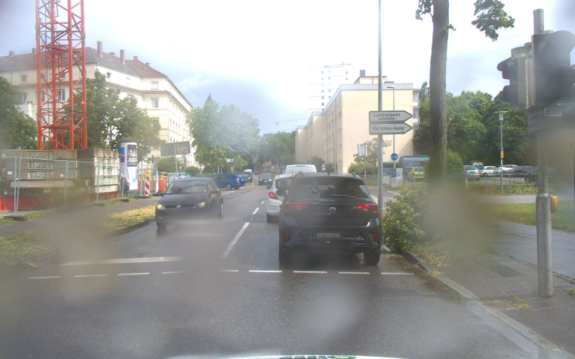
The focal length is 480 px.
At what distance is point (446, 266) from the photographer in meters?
7.96

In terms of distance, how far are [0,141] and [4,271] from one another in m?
38.1

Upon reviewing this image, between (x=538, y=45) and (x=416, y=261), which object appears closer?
(x=538, y=45)

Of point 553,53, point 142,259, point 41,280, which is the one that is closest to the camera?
point 553,53

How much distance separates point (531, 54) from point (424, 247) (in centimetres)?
429

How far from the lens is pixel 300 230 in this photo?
26.0ft

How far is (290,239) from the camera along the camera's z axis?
7.98m

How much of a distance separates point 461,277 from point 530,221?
268 inches

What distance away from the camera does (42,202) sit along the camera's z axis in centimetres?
2827

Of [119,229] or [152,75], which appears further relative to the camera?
[152,75]

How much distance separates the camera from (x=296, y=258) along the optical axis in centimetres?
790

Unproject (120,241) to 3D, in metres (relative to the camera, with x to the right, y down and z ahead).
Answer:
(-4.34, 1.55, 12.18)

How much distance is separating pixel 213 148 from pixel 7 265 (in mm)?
56144

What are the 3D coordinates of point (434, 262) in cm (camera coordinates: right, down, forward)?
(237, 138, 808)

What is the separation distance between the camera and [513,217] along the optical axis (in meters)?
13.8

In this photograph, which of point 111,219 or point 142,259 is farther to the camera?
point 111,219

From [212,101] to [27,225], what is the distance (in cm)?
5183

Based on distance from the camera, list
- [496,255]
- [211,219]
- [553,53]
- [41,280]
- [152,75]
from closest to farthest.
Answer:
[553,53]
[41,280]
[496,255]
[211,219]
[152,75]

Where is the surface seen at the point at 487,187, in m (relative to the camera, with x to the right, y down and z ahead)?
(12.09, 0.66, 29.98)

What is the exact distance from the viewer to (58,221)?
51.3ft

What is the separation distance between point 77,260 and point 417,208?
267 inches

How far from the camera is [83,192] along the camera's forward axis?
26.7m

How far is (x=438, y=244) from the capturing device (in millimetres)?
9206
